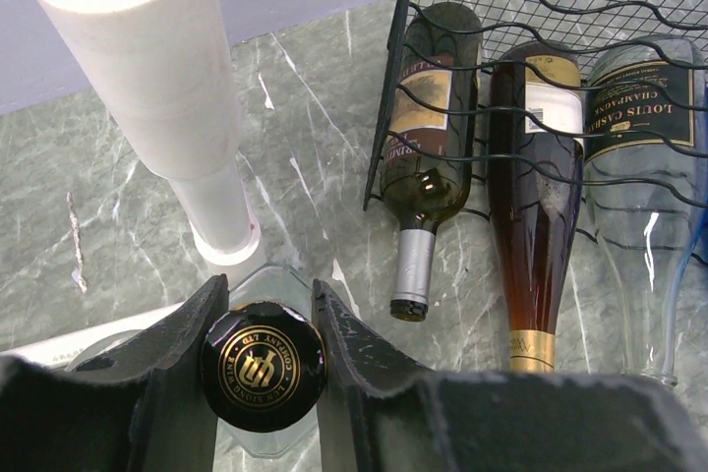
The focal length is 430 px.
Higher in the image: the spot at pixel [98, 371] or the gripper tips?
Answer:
the gripper tips
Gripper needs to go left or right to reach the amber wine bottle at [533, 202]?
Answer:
right
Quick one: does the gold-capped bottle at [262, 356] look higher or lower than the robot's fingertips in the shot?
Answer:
lower
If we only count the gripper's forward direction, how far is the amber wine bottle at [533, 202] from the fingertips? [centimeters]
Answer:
15
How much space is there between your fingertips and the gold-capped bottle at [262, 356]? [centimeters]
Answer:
5
